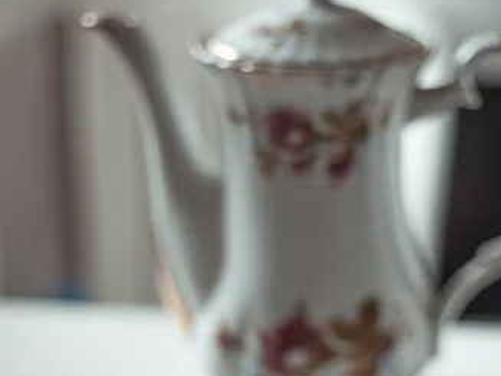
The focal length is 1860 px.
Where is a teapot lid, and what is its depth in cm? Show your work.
Pixel: (310, 34)
Edge pixels: (196, 46), (420, 43)
Size in pixels = sqrt((420 - 196)**2 + (46 - 43)**2) = 224 px
Physical size ~ 10.4 cm
Distance = focal length * physical size / size in pixels = 1860 * 10.4 / 224 = 86.4 cm
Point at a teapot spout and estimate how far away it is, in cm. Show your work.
Pixel: (170, 169)
Edge pixels: (127, 19), (204, 301)
Size in pixels = sqrt((204 - 127)**2 + (301 - 19)**2) = 292 px
Physical size ~ 14.2 cm
Distance = focal length * physical size / size in pixels = 1860 * 14.2 / 292 = 90.5 cm
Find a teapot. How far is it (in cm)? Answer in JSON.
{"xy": [317, 192], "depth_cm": 88.3}
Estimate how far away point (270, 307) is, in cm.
89.5
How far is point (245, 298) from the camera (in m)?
0.90
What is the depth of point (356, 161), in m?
0.88
